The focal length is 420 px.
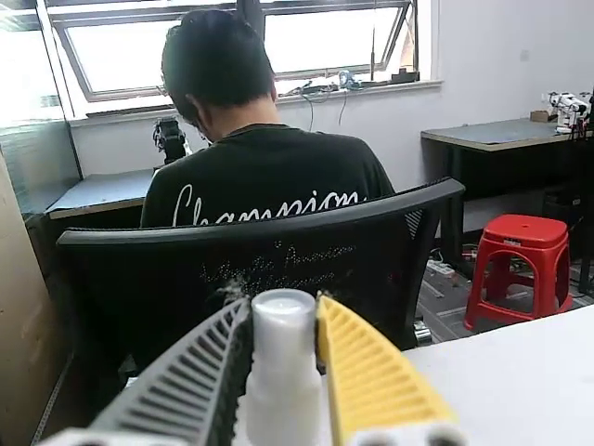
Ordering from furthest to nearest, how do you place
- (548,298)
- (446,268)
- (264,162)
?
(446,268), (548,298), (264,162)

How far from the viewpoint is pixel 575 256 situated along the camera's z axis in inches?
79.99

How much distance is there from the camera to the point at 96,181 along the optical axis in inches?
71.93

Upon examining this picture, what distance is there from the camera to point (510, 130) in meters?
1.985

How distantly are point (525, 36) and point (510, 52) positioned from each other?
109 millimetres

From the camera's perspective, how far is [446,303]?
1.845m

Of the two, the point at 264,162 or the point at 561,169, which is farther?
the point at 561,169

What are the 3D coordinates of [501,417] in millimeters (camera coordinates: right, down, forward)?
(186, 175, 383)

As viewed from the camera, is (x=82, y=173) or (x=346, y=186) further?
(x=82, y=173)

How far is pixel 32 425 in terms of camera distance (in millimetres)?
1007

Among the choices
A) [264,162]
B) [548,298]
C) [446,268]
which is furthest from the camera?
[446,268]

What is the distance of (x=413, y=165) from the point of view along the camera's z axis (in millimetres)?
2290

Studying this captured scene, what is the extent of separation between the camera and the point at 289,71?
2.119m

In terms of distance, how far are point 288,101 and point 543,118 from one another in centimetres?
129.3

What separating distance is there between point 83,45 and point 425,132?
5.456 feet

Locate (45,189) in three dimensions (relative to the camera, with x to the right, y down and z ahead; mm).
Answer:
(-828, -119, 1382)

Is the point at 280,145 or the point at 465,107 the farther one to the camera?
the point at 465,107

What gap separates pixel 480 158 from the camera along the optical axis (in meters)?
2.159

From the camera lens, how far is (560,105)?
1.866 meters

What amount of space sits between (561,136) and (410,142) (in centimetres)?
70.3

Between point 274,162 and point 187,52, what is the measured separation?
0.226 m

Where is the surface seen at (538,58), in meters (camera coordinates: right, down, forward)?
(1.280, -0.885, 2.225)

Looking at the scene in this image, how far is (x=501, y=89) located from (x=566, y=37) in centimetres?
44.2
